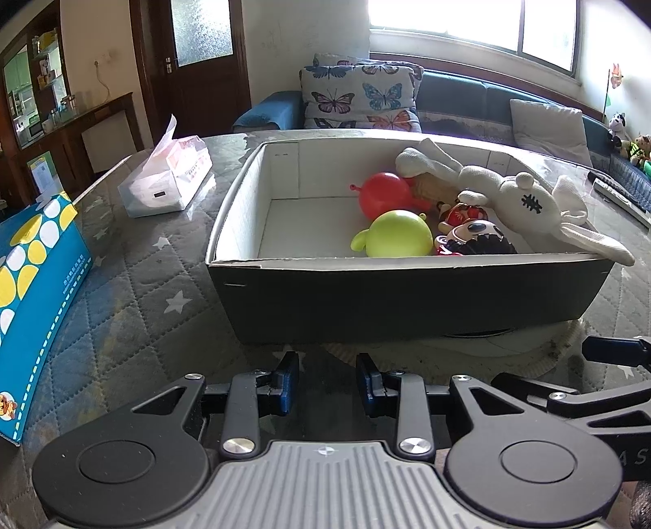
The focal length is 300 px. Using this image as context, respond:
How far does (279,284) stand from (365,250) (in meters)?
0.124

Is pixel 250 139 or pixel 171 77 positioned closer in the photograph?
pixel 250 139

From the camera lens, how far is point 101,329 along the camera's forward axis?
0.204 metres

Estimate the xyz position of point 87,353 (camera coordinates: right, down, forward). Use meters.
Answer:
(-0.202, 0.058, 0.187)

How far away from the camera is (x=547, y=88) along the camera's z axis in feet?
5.196

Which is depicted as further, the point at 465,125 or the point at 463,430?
the point at 465,125

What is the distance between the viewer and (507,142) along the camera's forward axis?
1513 mm

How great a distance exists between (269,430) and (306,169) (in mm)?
249

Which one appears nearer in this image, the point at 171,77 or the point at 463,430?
the point at 463,430

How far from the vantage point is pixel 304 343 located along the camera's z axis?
193 mm

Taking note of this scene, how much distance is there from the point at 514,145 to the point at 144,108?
259.7cm

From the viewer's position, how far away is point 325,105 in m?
1.371

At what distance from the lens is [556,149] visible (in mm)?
1344

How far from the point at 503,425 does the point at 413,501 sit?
32 millimetres

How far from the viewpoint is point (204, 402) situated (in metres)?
0.089

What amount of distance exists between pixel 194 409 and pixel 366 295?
10.1cm

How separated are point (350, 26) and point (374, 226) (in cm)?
189.7

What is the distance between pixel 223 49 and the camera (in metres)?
1.626

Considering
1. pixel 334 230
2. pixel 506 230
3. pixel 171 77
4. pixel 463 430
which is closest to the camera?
pixel 463 430

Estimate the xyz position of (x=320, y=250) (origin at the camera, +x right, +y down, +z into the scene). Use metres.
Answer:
(-0.008, -0.029, 0.260)

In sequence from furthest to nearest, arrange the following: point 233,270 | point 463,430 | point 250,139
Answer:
point 250,139 > point 233,270 > point 463,430

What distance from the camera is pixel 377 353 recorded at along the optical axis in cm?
19.2

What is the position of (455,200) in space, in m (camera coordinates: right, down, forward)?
(0.117, -0.078, 0.255)
